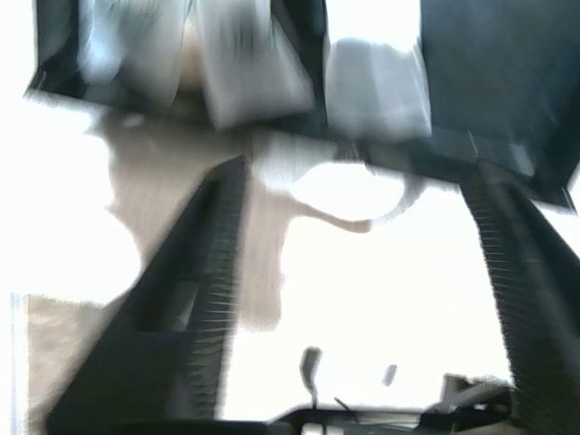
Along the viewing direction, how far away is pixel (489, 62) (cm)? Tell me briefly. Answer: Pixel (489, 62) lies at roughly 21 cm from the camera.
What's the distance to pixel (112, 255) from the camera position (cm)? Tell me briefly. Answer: The camera sees pixel (112, 255) at a depth of 27 cm.
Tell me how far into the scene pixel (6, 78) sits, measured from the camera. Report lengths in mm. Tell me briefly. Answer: The depth of pixel (6, 78) is 235 mm.
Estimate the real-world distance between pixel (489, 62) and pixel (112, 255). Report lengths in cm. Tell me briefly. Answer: distance from pixel (489, 62) to pixel (112, 255) is roughly 20 cm
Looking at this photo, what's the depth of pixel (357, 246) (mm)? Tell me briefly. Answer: Measured from the camera, pixel (357, 246) is 266 mm away.
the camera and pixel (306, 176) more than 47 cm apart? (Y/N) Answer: N
